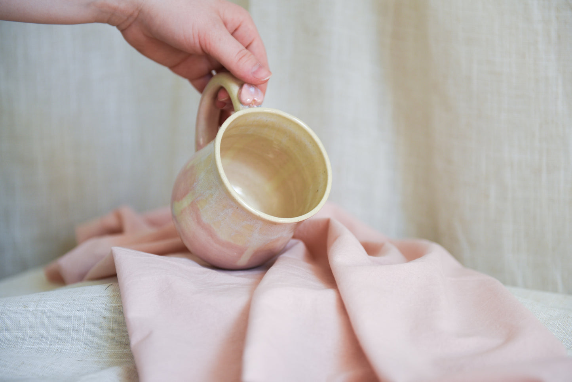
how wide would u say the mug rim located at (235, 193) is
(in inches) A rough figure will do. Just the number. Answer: 3
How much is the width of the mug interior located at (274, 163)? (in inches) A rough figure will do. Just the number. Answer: 3
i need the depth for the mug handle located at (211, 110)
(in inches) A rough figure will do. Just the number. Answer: 16
